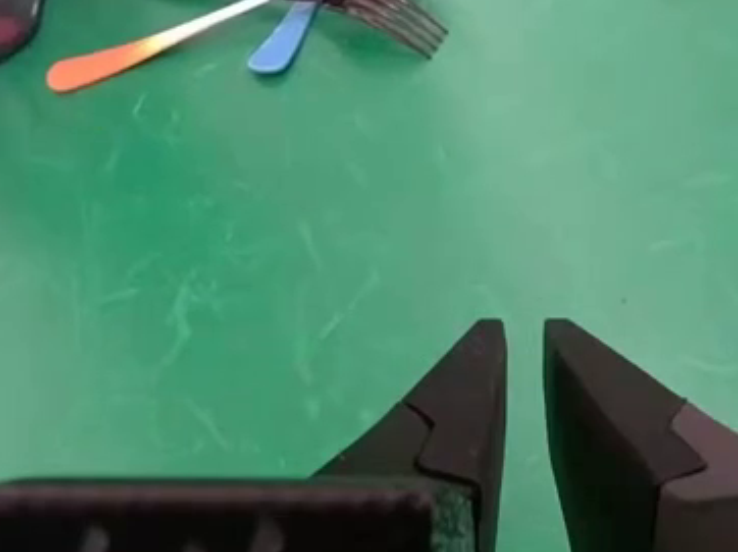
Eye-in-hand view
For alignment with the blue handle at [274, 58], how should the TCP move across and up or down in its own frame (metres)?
0.093 metres left / 0.028 metres up
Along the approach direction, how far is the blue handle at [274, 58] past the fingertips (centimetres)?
20.1 centimetres
